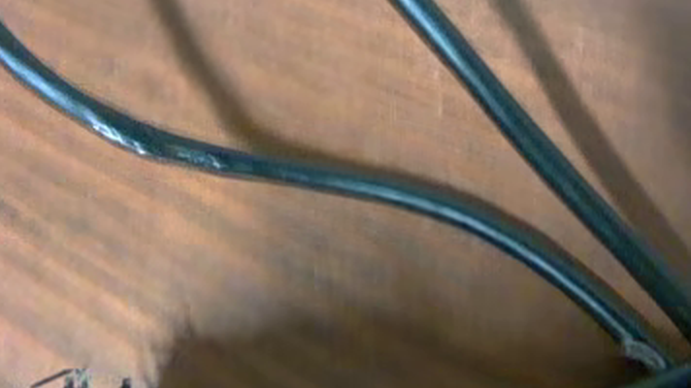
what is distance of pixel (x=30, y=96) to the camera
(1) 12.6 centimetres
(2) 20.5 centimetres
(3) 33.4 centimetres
1
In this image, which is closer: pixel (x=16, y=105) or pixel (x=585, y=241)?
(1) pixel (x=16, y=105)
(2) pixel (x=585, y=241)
2
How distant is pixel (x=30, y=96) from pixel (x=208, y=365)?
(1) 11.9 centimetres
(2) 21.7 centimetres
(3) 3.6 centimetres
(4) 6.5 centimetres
4
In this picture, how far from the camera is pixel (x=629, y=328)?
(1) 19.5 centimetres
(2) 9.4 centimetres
2
